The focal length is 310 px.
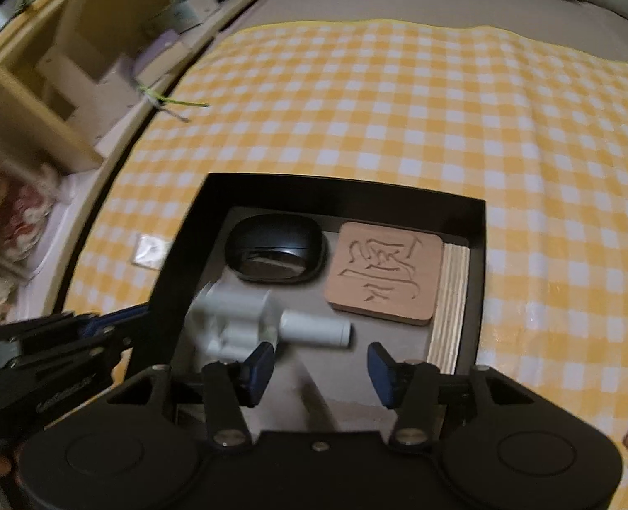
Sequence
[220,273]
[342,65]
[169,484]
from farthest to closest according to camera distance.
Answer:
[342,65] → [220,273] → [169,484]

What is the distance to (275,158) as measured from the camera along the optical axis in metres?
0.302

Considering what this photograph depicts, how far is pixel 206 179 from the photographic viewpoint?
8.64 inches

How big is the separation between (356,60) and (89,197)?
16.38 inches

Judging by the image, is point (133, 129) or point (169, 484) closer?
point (169, 484)

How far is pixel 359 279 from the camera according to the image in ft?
0.677

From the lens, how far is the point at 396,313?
0.191 m

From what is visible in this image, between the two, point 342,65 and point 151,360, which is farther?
point 342,65

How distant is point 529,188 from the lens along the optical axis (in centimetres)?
21.6

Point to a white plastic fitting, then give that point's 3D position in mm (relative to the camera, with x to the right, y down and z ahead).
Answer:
(250, 320), at (-43, 44, 202)

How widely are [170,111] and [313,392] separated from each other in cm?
43.3

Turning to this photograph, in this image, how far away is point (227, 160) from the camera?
31.7 cm

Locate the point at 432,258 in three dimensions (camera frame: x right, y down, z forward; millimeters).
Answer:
(81, 2, 200)

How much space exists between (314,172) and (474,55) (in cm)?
27.9

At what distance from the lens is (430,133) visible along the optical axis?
27.1 cm

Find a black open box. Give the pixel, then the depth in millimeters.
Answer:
[478,250], 164 millimeters

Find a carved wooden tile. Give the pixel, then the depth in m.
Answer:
(386, 275), 0.203 m

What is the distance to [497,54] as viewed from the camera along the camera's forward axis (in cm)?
28.3

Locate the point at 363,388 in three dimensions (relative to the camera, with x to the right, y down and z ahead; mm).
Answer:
(33, 90, 193)

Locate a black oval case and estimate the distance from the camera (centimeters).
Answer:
[275,253], 22.4 centimeters

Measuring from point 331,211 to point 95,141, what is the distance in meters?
0.472
